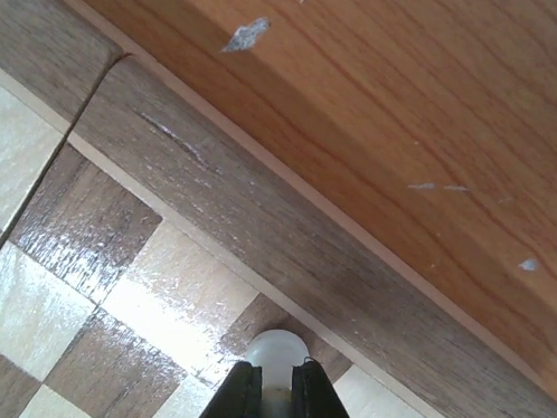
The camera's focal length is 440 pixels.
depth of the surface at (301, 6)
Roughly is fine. approx. 12 centimeters
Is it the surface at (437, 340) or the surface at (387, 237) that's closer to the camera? the surface at (437, 340)
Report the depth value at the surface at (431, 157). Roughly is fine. approx. 12 centimeters
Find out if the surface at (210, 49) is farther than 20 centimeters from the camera no
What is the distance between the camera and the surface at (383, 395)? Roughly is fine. approx. 11 centimeters
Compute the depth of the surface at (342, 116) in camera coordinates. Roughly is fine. approx. 12 centimeters
